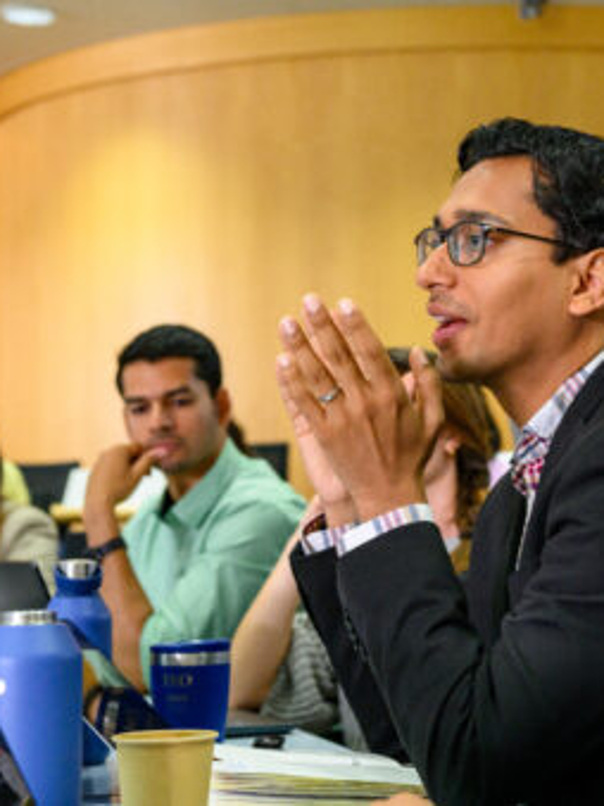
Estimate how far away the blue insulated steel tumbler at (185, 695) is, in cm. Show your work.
Edges: (219, 640), (219, 740)
Actual size ≈ 12.1 cm
Size in pixels = 740 − 640 = 100 px
Focal length ≈ 1380 px
Depth = focal length × actual size ÷ size in pixels = 1380 × 12.1 ÷ 100 = 167.0 cm
